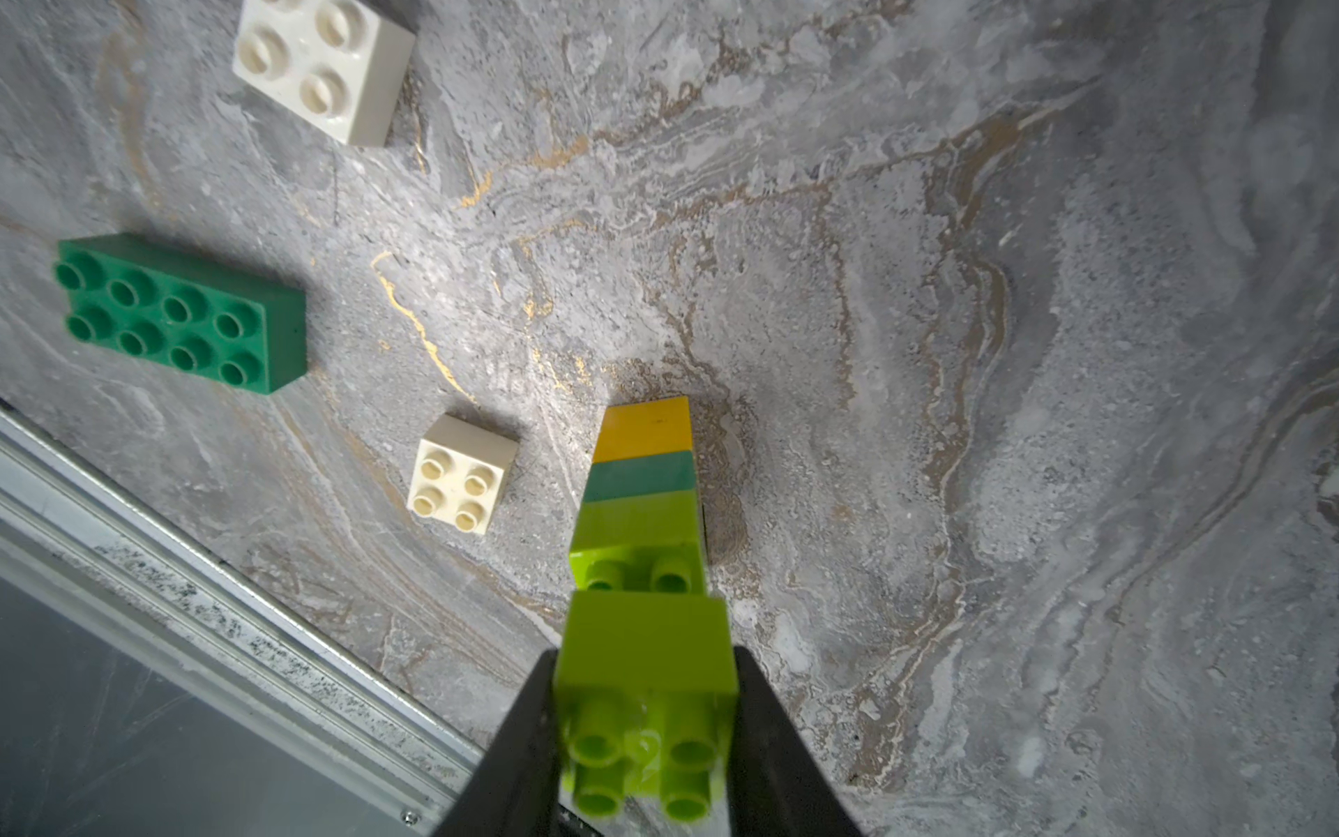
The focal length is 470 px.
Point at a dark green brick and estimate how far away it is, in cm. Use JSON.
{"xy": [160, 306], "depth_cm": 14.6}
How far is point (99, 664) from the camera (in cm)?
24.4
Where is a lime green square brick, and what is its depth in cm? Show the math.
Position in the image: (639, 547)
Edge pixels: (571, 542), (703, 542)
Size in pixels = 703 - 571 = 132 px
Real size ≈ 3.2 cm
Depth = focal length × real size / size in pixels = 470 × 3.2 / 132 = 11.4 cm
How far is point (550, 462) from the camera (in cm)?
19.3
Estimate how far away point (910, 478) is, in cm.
18.9
